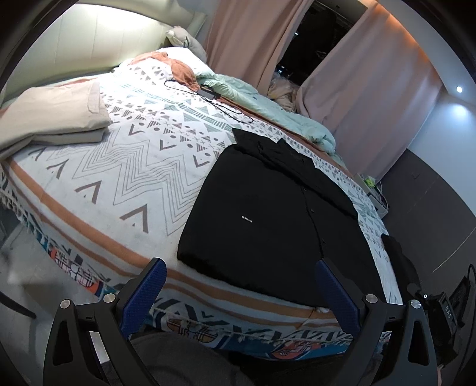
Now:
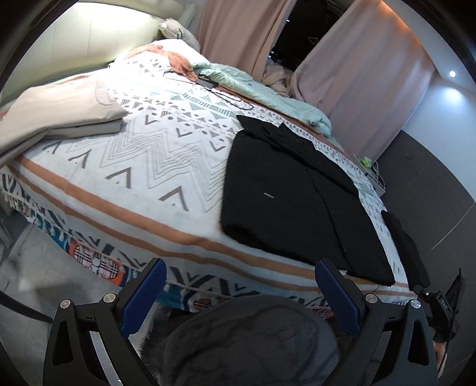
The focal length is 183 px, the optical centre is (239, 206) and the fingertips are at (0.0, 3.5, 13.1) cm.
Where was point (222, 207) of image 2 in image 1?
[183, 232]
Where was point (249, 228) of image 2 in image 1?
[206, 259]
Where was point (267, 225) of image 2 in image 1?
[233, 256]
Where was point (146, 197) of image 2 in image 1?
[108, 214]
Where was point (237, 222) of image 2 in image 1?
[192, 252]
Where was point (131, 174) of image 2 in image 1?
[99, 188]
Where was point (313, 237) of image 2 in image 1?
[294, 269]
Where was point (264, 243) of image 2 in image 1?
[227, 276]
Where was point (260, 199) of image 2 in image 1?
[233, 224]
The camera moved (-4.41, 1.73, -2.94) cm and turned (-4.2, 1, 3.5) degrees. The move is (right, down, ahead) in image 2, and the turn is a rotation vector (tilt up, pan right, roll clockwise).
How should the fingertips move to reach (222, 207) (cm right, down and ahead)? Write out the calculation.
In image 1: (183, 232)
Lens distortion: small
With the camera's turn undone = (183, 232) rotated by (4.2, -1, -3.5) degrees = (181, 222)
Shift in x = 181 − 222 = -41 px
Pixels from centre = 181 − 239 = -58 px
Depth = (focal length × move right − pixels from centre × move ahead) / shift = (183 × (-4.41) − (-58) × (-2.94)) / (-41) = (-807.03 − 170.52) / (-41) = -977.55 / (-41) = 23.8 cm
Right of the camera = (x − centre x) × depth / focal length = (222 − 239) × 23.8 / 183 = -2.2 cm
Down from the camera = (y − centre y) × depth / focal length = (207 − 206) × 23.8 / 183 = 0.1 cm
From the fingertips = (right, down, depth) − fingertips = (-2.2, 0.1, 23.8) − (0.0, 3.5, 13.1) = (-2.2, -3.4, 10.7) cm
If I closed now, would that point be between the fingertips? no
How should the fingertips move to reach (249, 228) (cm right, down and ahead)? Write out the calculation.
In image 1: (206, 259)
Lens distortion: small
With the camera's turn undone = (206, 259) rotated by (4.2, -1, -3.5) degrees = (206, 247)
Shift in x = 206 − 249 = -43 px
Pixels from centre = 206 − 239 = -33 px
Depth = (focal length × move right − pixels from centre × move ahead) / shift = (183 × (-4.41) − (-33) × (-2.94)) / (-43) = (-807.03 − 97.02) / (-43) = -904.05 / (-43) = 21.0 cm
Right of the camera = (x − centre x) × depth / focal length = (249 − 239) × 21.0 / 183 = 1.1 cm
Down from the camera = (y − centre y) × depth / focal length = (228 − 206) × 21.0 / 183 = 2.5 cm
From the fingertips = (right, down, depth) − fingertips = (1.1, 2.5, 21.0) − (0.0, 3.5, 13.1) = (1.1, -1.0, 7.9) cm
If I closed now, would that point be between the fingertips? no
